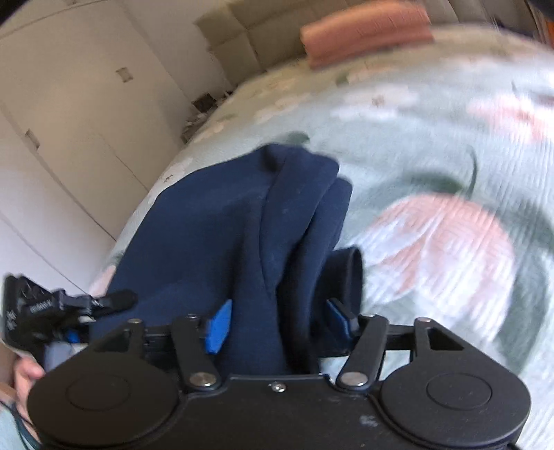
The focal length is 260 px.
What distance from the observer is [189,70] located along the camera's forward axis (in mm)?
1725

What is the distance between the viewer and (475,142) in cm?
27.8

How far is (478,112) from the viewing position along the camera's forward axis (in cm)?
31.7

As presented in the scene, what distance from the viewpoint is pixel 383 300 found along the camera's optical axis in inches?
8.44

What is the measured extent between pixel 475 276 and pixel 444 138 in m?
0.243

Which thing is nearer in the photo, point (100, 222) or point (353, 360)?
point (353, 360)

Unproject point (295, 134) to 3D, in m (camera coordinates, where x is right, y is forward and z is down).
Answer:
(0.031, 0.536, -0.236)

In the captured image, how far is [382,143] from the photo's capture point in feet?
1.229

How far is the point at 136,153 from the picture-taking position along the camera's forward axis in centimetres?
146.5

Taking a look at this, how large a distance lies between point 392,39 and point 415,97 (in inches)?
27.33

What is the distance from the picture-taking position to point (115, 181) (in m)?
1.303

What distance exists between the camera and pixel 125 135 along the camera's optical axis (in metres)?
1.377

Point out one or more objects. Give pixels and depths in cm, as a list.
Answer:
- pale green bedspread [450,172]: 27.0 cm
- folded pink blanket [364,31]: 79.0 cm

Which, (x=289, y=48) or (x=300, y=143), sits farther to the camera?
(x=289, y=48)

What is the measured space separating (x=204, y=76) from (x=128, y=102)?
0.689 meters

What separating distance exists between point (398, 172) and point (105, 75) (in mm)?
1933

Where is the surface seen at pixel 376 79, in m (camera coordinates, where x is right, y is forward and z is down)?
(0.277, 0.599, -0.469)

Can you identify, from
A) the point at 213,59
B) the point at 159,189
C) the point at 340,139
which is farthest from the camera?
the point at 213,59
